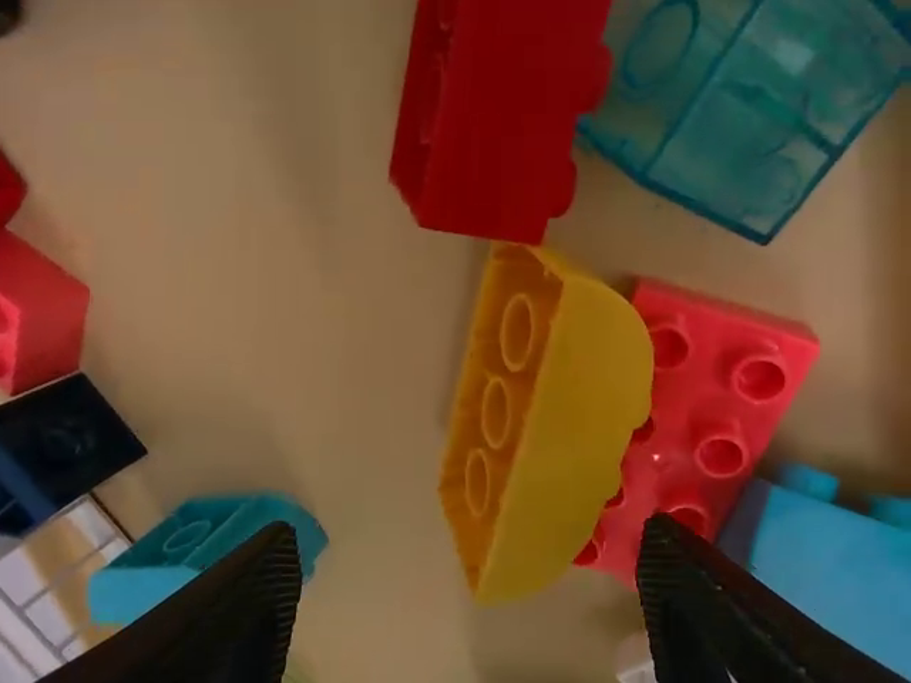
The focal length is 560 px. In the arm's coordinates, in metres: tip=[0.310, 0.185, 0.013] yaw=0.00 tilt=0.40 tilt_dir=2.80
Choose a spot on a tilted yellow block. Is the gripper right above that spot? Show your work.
Tilted yellow block: at (557, 434)
Spot straight below the gripper: (472, 545)
Offset right in the image ≈ 0.013 m
Offset up in the image ≈ 0.023 m
Image right, in the arm's axes = (cos(yaw), sin(yaw)) = (cos(0.00), sin(0.00)) = (1.000, 0.000)
Image up, in the arm's axes = (-sin(yaw), cos(yaw)) = (0.000, 1.000)
Move = offset right × image right + offset up × image up = 0.013 × (1.000, 0.000) + 0.023 × (0.000, 1.000) = (0.013, 0.023) m
Target = tip + move = (0.310, 0.185) + (0.013, 0.023) = (0.323, 0.208) m
Length of the move = √(0.013² + 0.023²) = 0.026 m
Lined up (within 0.02 m)? 0.026 ≥ 0.02, so no
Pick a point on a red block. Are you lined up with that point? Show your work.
Red block: at (506, 123)
Spot straight below the gripper: (472, 545)
Offset right in the image ≈ 0.005 m
Offset up in the image ≈ 0.067 m
Image right, in the arm's axes = (cos(yaw), sin(yaw)) = (cos(0.00), sin(0.00)) = (1.000, 0.000)
Image up, in the arm's axes = (-sin(yaw), cos(yaw)) = (0.000, 1.000)
Move = offset right × image right + offset up × image up = 0.005 × (1.000, 0.000) + 0.067 × (0.000, 1.000) = (0.005, 0.067) m
Target = tip + move = (0.310, 0.185) + (0.005, 0.067) = (0.315, 0.252) m
Length of the move = √(0.005² + 0.067²) = 0.067 m
Lined up (within 0.02 m)? 0.067 ≥ 0.02, so no
